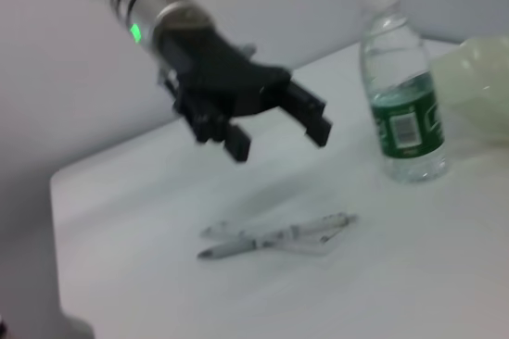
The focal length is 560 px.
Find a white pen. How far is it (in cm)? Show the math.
Location: (293, 232)
Opposite edges: (198, 257), (357, 217)
Span in pixels = √((357 − 198)² + (257 − 217)²) = 164 px
Actual span ≈ 14.7 cm
Depth = focal length × actual span / span in pixels = 560 × 14.7 / 164 = 50.2 cm
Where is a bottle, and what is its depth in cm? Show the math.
Location: (394, 56)
Opposite edges: (365, 88), (431, 75)
Span in pixels = √((431 − 365)² + (88 − 75)²) = 67 px
Actual span ≈ 5.6 cm
Depth = focal length × actual span / span in pixels = 560 × 5.6 / 67 = 46.8 cm
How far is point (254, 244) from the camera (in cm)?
49.4
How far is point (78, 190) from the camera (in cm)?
74.4
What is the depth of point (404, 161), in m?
0.505
